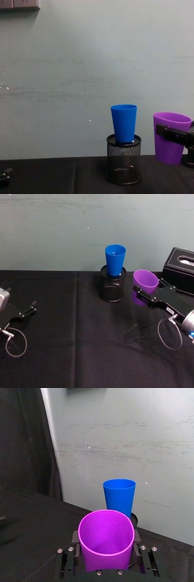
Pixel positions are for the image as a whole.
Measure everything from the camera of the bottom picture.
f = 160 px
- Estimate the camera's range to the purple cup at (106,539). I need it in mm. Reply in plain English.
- From where the picture was taken, the purple cup at (106,539) is about 177 mm away.
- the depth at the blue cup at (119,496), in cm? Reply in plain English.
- Along the camera's viewing axis, the blue cup at (119,496) is 28.7 cm out.
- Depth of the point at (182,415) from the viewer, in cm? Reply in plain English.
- Relative to the camera, the point at (182,415) sits at a depth of 53.9 cm.
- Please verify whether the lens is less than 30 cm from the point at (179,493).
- No
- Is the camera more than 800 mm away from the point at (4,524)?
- No
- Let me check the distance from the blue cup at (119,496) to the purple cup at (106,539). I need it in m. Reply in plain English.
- Going straight from the blue cup at (119,496) to the purple cup at (106,539) covers 0.121 m.
